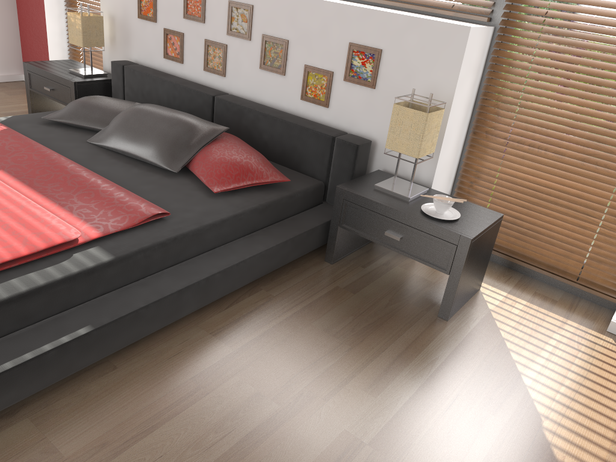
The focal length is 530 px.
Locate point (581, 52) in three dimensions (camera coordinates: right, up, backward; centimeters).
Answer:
(124, 81, -243)

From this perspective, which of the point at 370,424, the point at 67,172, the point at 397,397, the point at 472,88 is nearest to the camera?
the point at 370,424

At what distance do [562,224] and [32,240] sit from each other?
240 centimetres

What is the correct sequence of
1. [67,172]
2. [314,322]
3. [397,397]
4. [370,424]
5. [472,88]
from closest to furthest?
[370,424] → [397,397] → [314,322] → [67,172] → [472,88]

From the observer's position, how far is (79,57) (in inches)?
192

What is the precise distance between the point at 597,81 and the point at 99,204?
2274 millimetres

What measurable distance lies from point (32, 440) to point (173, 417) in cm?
41

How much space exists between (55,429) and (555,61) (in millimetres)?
2551

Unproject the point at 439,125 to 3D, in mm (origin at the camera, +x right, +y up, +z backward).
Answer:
(614, 493, -2492)

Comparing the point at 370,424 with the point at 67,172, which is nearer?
the point at 370,424

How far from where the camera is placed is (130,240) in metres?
2.10

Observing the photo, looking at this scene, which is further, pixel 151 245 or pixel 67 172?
pixel 67 172

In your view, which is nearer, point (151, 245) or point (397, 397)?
point (397, 397)

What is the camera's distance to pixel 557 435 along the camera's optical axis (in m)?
1.87

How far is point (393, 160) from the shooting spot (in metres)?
2.86

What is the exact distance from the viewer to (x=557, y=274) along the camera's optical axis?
2764 mm

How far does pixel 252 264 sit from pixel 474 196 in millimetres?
1331

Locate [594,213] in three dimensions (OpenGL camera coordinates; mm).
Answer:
(1390, 86, -2588)

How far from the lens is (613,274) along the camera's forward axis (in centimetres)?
260

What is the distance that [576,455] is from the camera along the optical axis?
1.80 meters

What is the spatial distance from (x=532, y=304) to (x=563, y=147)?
2.55ft

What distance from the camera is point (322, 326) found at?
2.27m

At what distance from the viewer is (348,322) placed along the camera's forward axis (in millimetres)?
2319
